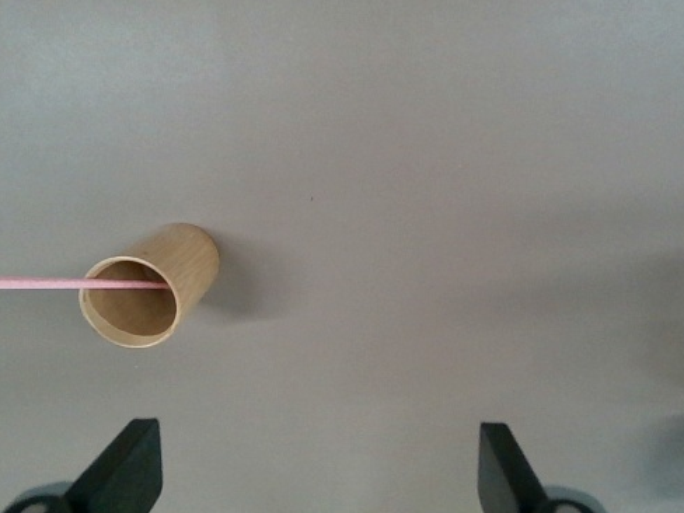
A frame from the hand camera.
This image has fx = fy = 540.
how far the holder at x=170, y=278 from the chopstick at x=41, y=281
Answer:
About 0.091m
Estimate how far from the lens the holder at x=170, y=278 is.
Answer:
About 0.443m
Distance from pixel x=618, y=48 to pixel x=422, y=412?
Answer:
About 0.422m
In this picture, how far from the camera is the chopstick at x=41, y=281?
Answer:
About 0.393m
